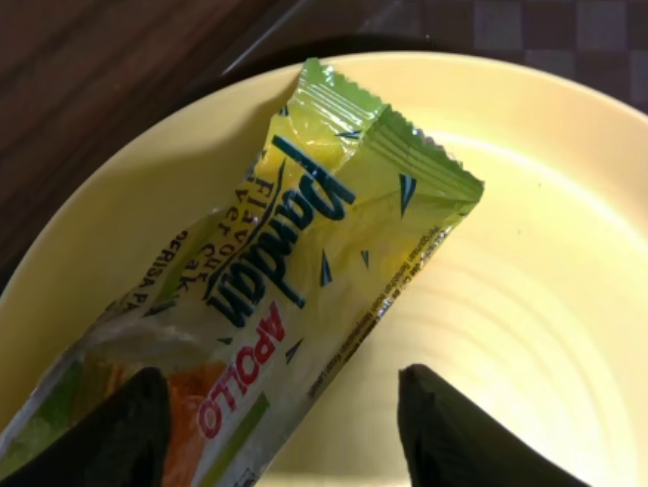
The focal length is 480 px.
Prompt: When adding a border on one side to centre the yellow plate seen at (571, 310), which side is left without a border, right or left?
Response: Left

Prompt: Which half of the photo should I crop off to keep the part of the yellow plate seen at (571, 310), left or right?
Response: Left

